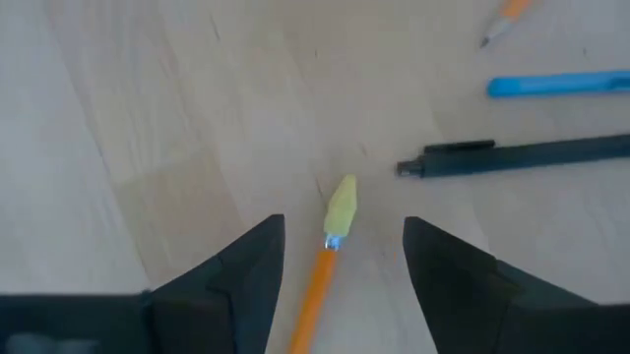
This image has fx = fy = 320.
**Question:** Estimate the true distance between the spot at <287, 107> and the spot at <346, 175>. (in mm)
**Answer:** 38 millimetres

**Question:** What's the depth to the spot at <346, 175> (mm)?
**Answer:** 135 millimetres

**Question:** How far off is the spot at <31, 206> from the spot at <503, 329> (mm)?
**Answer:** 177 millimetres

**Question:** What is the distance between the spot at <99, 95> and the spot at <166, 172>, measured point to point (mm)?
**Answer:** 45 millimetres

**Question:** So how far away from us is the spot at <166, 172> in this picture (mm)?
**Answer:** 136 millimetres

